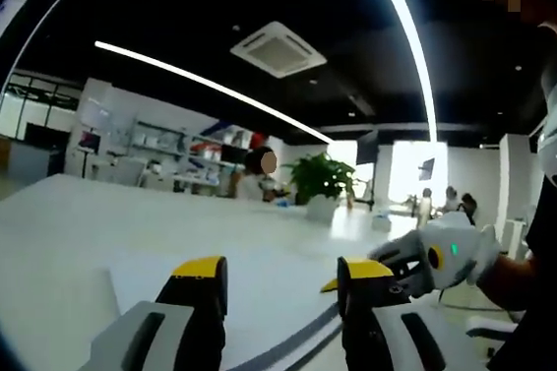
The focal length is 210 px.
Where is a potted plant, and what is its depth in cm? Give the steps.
Location: (322, 177)
Edges: (296, 196), (352, 178)
Size in the image = √((352 − 296)² + (196 − 178)²) = 59 px
Actual size ≈ 26.7 cm
Depth = focal length × actual size / size in the image = 210 × 26.7 / 59 = 95.0 cm
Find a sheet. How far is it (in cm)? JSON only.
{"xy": [279, 349], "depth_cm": 11.7}
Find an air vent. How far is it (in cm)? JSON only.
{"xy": [278, 48], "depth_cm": 223.9}
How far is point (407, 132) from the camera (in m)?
4.921
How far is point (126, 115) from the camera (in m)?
3.895
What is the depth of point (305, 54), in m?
2.284
